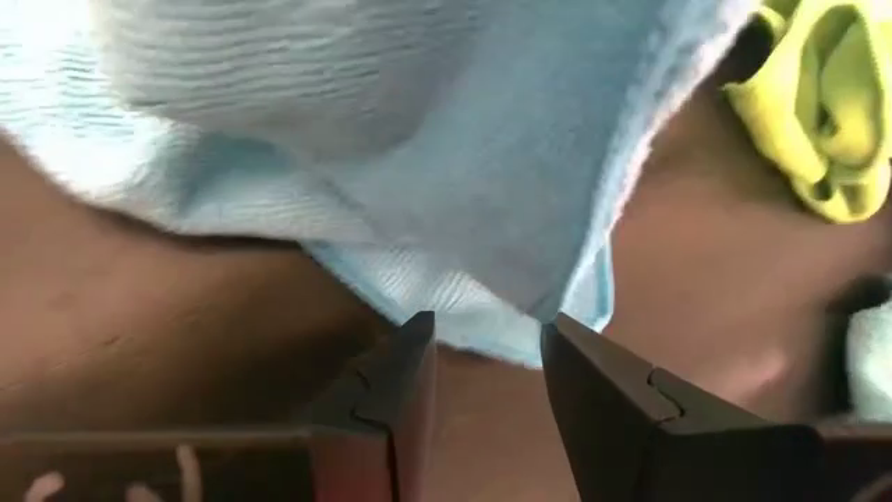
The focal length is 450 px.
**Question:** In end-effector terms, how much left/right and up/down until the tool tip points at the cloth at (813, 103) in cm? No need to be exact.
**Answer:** You'd go 18 cm right and 5 cm up.

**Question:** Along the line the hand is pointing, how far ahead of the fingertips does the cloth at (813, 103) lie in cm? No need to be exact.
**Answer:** The cloth at (813, 103) is 16 cm ahead.

